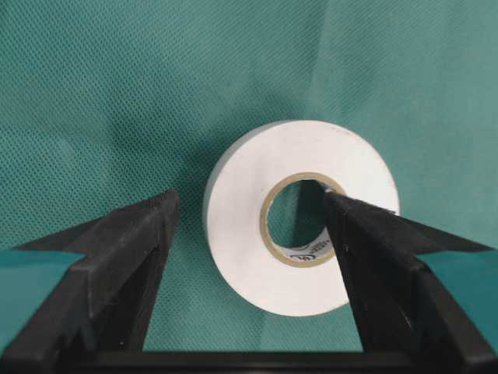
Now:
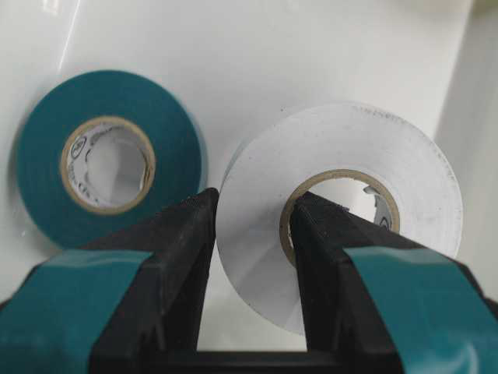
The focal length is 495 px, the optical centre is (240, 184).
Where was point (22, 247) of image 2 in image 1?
out of view
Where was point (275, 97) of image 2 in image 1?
out of view
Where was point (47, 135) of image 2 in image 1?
out of view
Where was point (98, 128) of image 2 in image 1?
out of view
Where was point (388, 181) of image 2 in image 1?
moved
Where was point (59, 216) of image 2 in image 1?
out of view
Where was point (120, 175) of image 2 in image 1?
out of view
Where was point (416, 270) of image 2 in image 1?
on the gripper
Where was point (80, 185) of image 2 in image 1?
out of view
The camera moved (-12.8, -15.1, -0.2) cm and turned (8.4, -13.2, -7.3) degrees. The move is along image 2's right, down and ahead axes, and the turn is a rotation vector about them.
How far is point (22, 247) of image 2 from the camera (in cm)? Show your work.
Match in image 1: out of view, so can't triangulate
Depth ≈ 20.3 cm
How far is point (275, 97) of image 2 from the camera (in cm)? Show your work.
Match in image 1: out of view, so can't triangulate
Depth ≈ 20.2 cm
